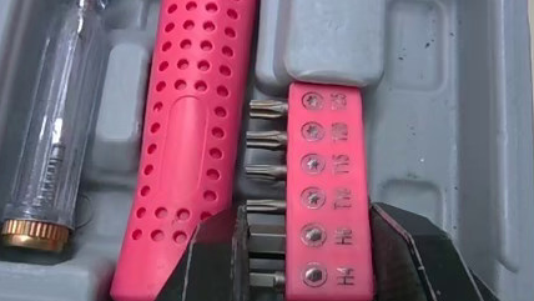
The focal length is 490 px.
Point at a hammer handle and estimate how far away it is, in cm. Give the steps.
Position in the image: (201, 88)
Opposite edges: (146, 100), (241, 117)
Size in pixels = sqrt((241 - 146)^2 + (117 - 100)^2) = 97 px
Physical size ≈ 2.1 cm
Depth = focal length * physical size / size in pixels = 490 * 2.1 / 97 = 10.6 cm
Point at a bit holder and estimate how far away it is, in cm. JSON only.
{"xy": [331, 150], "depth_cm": 10.2}
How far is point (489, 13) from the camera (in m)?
0.109
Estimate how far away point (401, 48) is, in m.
0.121
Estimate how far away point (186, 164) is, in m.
0.101
